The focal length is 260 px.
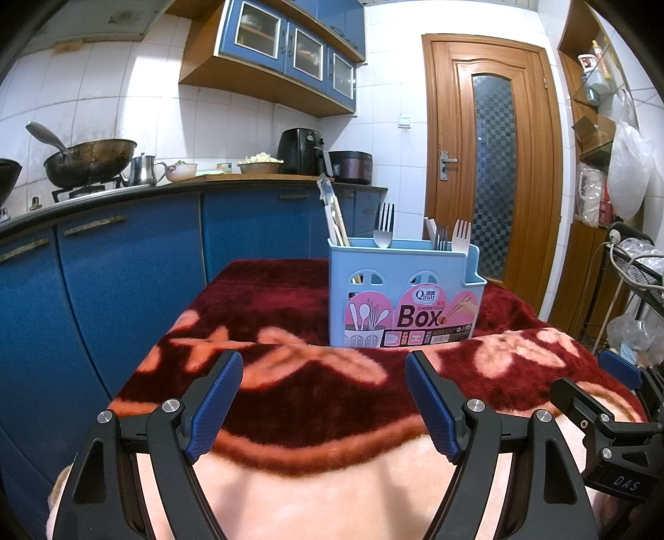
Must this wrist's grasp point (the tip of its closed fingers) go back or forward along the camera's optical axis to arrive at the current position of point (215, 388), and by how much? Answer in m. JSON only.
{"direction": "back", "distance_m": 0.046}

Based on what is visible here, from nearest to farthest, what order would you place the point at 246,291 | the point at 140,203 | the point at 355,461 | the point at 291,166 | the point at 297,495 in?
the point at 297,495, the point at 355,461, the point at 246,291, the point at 140,203, the point at 291,166

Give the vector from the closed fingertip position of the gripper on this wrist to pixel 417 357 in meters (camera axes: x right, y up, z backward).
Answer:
(0.039, 0.004, 0.027)

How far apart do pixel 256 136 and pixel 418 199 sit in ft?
3.33

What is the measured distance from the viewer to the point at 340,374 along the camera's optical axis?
0.733 ft

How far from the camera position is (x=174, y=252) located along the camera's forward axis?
542 mm

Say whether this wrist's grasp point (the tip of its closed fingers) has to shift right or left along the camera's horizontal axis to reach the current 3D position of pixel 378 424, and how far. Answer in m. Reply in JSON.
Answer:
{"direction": "right", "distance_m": 0.040}

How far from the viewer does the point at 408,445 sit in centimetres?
15.0

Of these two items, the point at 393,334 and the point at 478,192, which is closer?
the point at 393,334

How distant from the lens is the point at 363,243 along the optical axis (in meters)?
0.30

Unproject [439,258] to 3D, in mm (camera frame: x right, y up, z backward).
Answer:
(114, 26, -242)

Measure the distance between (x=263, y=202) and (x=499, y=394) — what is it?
76.5cm

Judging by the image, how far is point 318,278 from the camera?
46.3cm

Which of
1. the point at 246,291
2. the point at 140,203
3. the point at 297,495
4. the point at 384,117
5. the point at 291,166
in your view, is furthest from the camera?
the point at 384,117

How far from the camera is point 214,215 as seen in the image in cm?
61.8

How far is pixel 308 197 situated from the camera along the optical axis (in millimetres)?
935

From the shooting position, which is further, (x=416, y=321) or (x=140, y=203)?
(x=140, y=203)

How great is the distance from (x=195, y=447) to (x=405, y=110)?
1.74m

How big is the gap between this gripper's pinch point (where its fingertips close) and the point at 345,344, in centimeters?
15.1

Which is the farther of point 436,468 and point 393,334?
point 393,334

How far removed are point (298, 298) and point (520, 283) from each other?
4.818 feet

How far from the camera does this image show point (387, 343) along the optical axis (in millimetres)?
274

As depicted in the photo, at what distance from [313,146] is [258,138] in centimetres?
34.6

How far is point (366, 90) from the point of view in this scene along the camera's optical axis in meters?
1.34

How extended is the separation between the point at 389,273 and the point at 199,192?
54.0cm

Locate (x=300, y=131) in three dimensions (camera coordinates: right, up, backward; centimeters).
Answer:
(-12.8, 75.1, -109.3)

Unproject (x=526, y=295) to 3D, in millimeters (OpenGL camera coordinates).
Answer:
(1211, -66, -1207)
